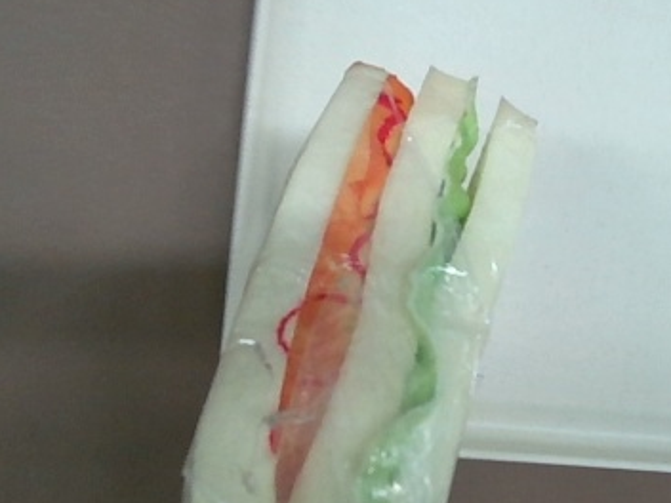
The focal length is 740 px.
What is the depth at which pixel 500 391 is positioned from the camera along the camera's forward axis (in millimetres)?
283

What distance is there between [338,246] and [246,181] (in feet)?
0.47

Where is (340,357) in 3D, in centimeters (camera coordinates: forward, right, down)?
(13.0, 0.1, 1.8)

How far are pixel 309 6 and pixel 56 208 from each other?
0.383 feet

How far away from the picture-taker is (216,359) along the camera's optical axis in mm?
284

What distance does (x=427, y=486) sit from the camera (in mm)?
123

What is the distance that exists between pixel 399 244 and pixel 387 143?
0.077 ft

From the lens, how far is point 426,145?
0.487 feet

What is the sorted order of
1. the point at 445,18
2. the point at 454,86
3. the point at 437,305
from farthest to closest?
the point at 445,18
the point at 454,86
the point at 437,305

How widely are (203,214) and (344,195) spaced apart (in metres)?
0.14

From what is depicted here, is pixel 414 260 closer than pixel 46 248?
Yes

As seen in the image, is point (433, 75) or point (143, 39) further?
point (143, 39)

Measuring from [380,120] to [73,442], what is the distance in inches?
7.71

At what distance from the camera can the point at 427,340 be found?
13.1 cm

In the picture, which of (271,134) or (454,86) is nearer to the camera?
(454,86)

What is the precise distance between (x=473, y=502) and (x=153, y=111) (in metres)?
0.19

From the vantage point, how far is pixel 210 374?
285 millimetres

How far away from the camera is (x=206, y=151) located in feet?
0.91

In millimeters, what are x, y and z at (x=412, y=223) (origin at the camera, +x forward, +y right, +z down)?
(141, 15, -5)

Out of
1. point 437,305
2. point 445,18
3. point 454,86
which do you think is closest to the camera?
point 437,305

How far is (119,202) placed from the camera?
0.914 ft

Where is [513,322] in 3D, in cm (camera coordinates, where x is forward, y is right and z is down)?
(28.1, 6.9, 2.8)

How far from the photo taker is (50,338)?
28.3 cm
